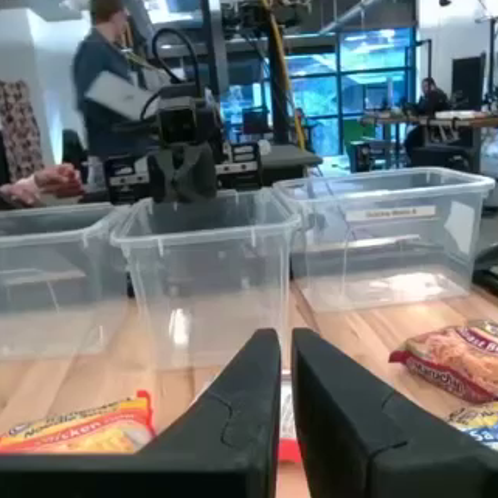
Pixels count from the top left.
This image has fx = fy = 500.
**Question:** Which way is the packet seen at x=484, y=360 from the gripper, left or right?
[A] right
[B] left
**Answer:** [A] right

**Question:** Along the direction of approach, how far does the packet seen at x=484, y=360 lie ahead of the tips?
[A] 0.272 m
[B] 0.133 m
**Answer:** [A] 0.272 m

